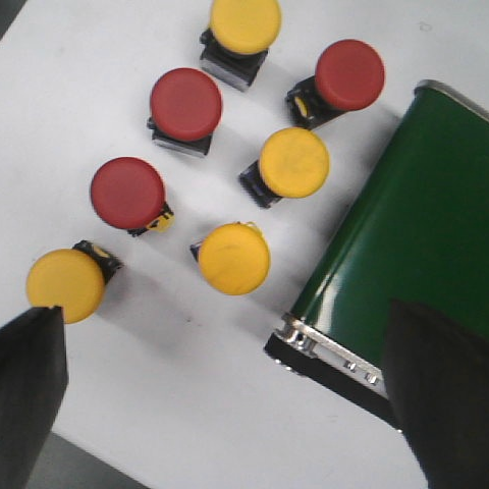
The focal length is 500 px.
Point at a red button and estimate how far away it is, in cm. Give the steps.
Pixel: (186, 99)
Edge pixels: (186, 68), (186, 141)
Size in pixels = 141 - 68 = 73 px
Actual size ≈ 3.7 cm
Distance = focal length × actual size / size in pixels = 500 × 3.7 / 73 = 25.3 cm
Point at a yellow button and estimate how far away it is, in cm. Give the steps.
Pixel: (66, 279)
Edge pixels: (33, 267), (100, 300)
Size in pixels = √((100 - 33)² + (300 - 267)²) = 75 px
Actual size ≈ 3.7 cm
Distance = focal length × actual size / size in pixels = 500 × 3.7 / 75 = 24.7 cm
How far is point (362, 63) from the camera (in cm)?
26.8
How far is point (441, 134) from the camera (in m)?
0.276
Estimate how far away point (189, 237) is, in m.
0.332
